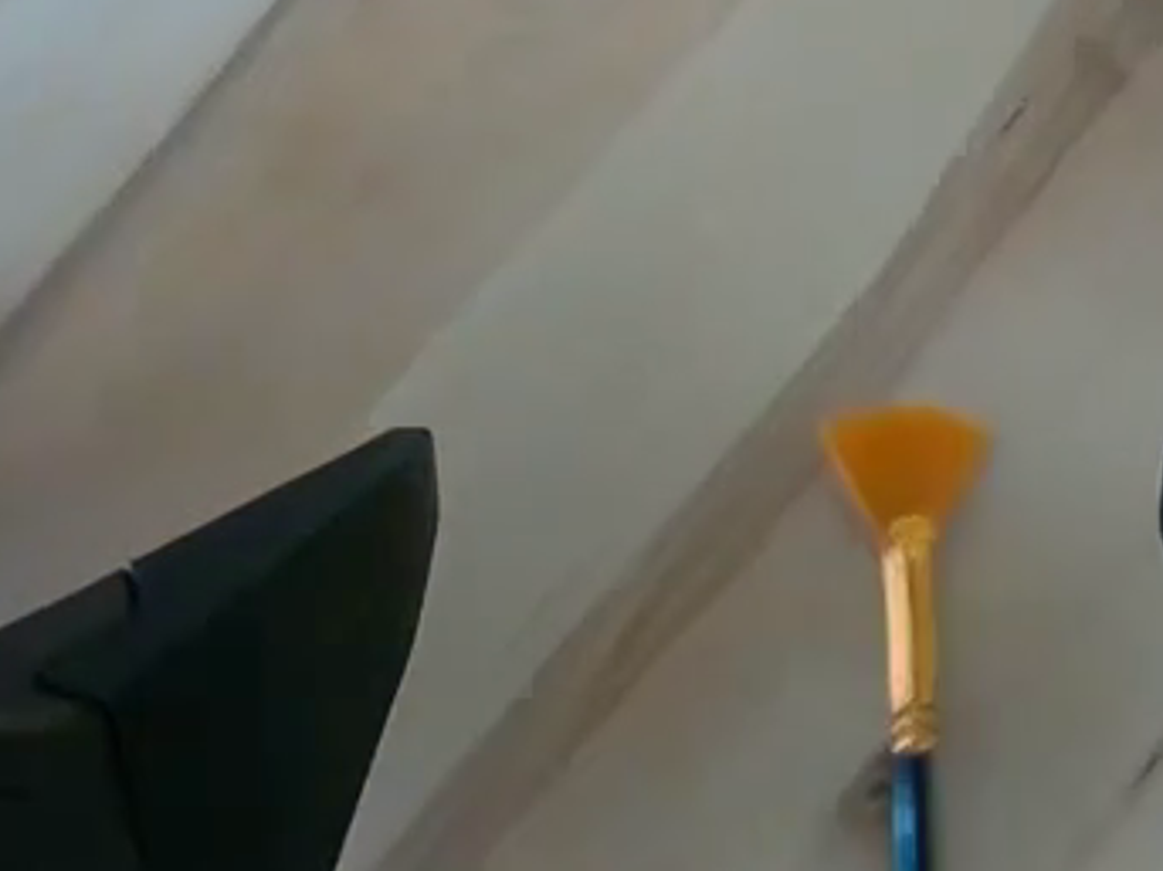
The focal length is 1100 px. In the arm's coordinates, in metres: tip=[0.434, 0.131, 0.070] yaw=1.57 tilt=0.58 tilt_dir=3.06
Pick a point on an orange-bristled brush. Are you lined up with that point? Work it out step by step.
Orange-bristled brush: pixel (903, 557)
Where the gripper would land: (758, 501)
Error right in the image ≈ 0.021 m
Error up in the image ≈ -0.008 m
Image right, in the arm's axes = (cos(yaw), sin(yaw)) = (cos(1.57), sin(1.57)) = (0.001, 1.000)
Image up, in the arm's axes = (-sin(yaw), cos(yaw)) = (-1.000, 0.001)
Move = error right × image right + error up × image up = 0.021 × (0.001, 1.000) + (-0.008) × (-1.000, 0.001) = (0.008, 0.021) m
Target = tip + move = (0.434, 0.131) + (0.008, 0.021) = (0.442, 0.152) m
Length of the move = √(0.008² + 0.021²) = 0.022 m
Lined up (within 0.02 m)? 0.022 ≥ 0.02, so no
